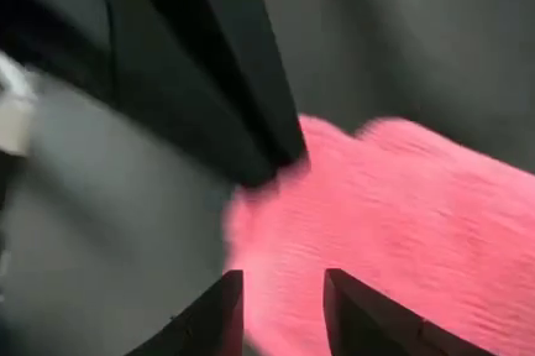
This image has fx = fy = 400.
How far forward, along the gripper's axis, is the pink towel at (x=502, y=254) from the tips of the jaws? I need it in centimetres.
2.2 centimetres
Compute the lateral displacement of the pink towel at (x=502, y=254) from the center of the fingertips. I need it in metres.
0.074 metres to the right
